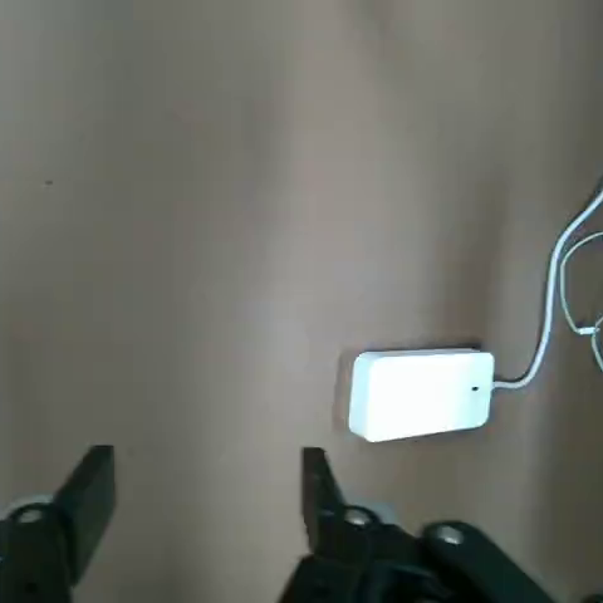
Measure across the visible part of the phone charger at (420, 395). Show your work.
Actual span ≈ 9.1 cm
Opposite edges: (419, 351), (422, 435)
Span in pixels = √((422 − 419)² + (435 − 351)²) = 84 px
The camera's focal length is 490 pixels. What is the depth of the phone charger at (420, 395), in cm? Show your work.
Distance from the camera = focal length × actual span ÷ span in pixels = 490 × 9.1 ÷ 84 = 53.1 cm
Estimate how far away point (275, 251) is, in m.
0.443
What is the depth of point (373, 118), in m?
0.475
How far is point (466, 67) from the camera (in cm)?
52.3
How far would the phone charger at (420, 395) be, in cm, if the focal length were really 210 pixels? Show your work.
Distance from the camera = focal length × actual span ÷ span in pixels = 210 × 9.1 ÷ 84 = 22.8 cm
